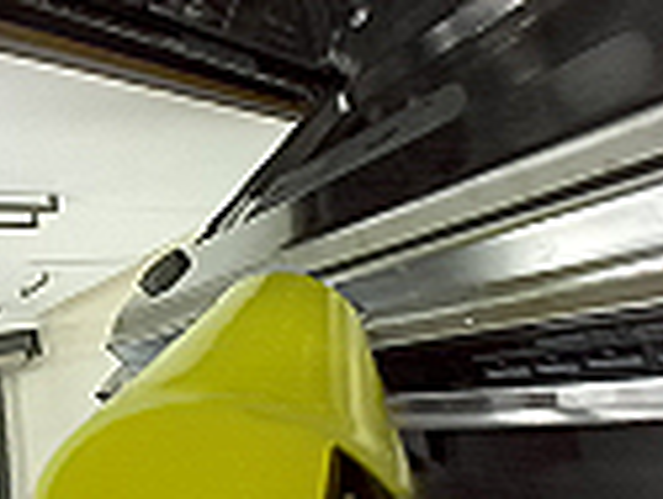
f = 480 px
What distance is the surface at (347,50) from the camera at? (Unit: m)
0.845
Between the surface at (495,331) and the bright yellow bowl near (246,400), which is further from where the shot was taken?
surface at (495,331)
I want the one farther from the camera, the surface at (172,262) or the surface at (177,55).
surface at (177,55)
The surface at (129,76) or the surface at (416,257): which one is nearer the camera?
surface at (416,257)
